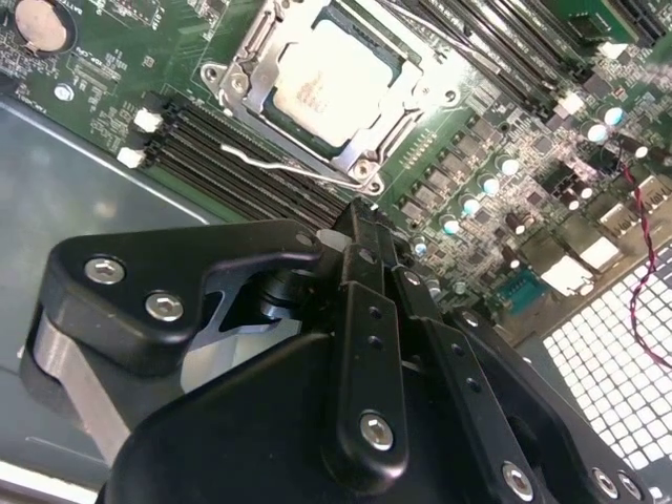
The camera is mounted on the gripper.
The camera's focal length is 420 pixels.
> Roughly how far is point [215, 423] from the cpu cover at pixel [244, 89] in the actual scene?
A) 89 millimetres B) 28 millimetres C) 50 millimetres D) 160 millimetres
D)
> Order the cpu cover at pixel [244, 89] and point [476, 432] by distance to the camera: which is closest?
A) point [476, 432] B) the cpu cover at pixel [244, 89]
A)
> Please estimate how far point [194, 242] lies from point [392, 445].
A) 56 millimetres B) 106 millimetres
A)
> Say the depth of point [584, 371].
A) 115 millimetres B) 194 millimetres
B)
> Which one is farther, camera-wise: point [392, 445] or point [58, 86]?
A) point [58, 86] B) point [392, 445]
A)
